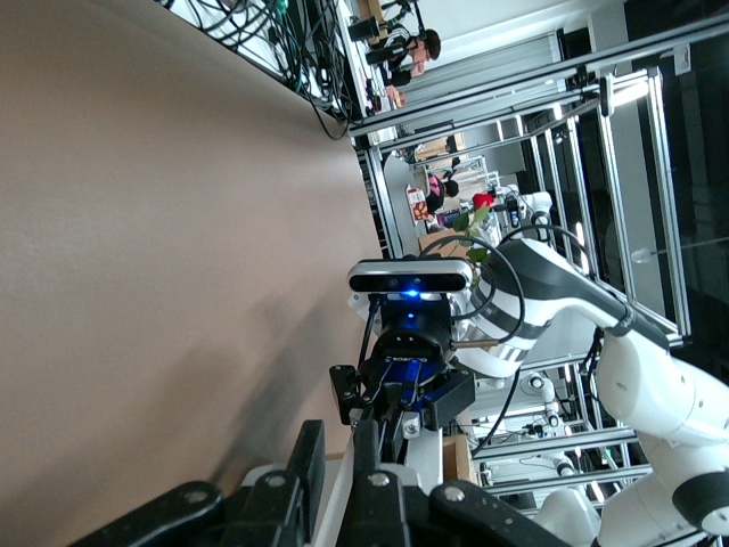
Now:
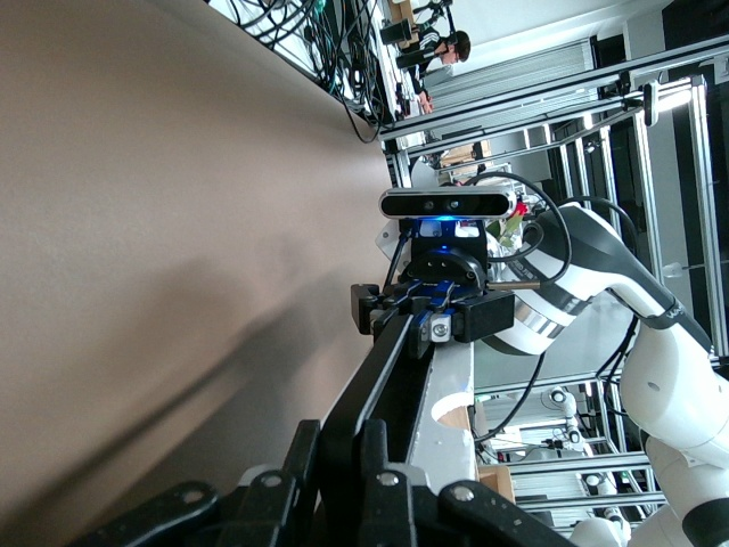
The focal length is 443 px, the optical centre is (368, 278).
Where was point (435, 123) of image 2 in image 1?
[407, 118]
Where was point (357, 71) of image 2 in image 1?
[323, 69]
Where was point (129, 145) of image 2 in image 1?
[97, 148]
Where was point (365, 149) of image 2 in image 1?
[334, 146]
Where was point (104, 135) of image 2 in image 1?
[73, 140]
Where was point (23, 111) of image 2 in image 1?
out of view
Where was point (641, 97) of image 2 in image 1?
[598, 90]
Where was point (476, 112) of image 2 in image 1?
[448, 105]
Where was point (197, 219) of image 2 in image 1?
[166, 216]
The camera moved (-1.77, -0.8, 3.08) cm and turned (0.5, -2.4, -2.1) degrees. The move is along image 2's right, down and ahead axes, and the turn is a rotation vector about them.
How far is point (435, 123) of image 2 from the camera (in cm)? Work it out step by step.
In image 1: (407, 118)
Lens distortion: small
With the camera's turn undone = (407, 118) rotated by (-0.5, 2.4, 2.1) degrees = (431, 123)
Parallax in x = 431 - 435 = -4 px, too small to triangulate
Estimated depth: about 142.3 cm
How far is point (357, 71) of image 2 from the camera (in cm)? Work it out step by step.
In image 1: (323, 69)
Lens distortion: small
With the camera's turn undone = (323, 69) rotated by (-0.5, 2.4, 2.1) degrees = (349, 73)
Parallax in x = 349 - 357 = -8 px, too small to triangulate
Estimated depth: about 108.1 cm
